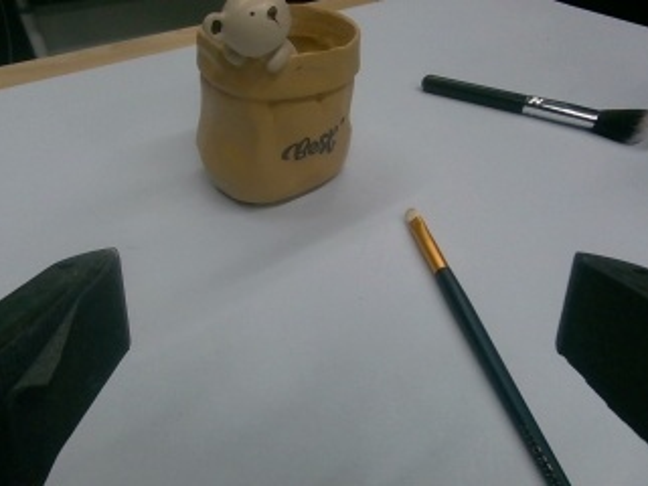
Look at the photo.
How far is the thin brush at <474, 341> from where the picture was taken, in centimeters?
Approximately 17.7 cm.

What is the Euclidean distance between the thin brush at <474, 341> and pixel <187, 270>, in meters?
Approximately 0.126 m.

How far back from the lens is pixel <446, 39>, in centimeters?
Approximately 41.9 cm.

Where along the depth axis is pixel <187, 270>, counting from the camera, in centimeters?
Approximately 19.7 cm.

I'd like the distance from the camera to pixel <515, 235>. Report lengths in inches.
Approximately 9.0 in.

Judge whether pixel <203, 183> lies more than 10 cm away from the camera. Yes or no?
Yes.

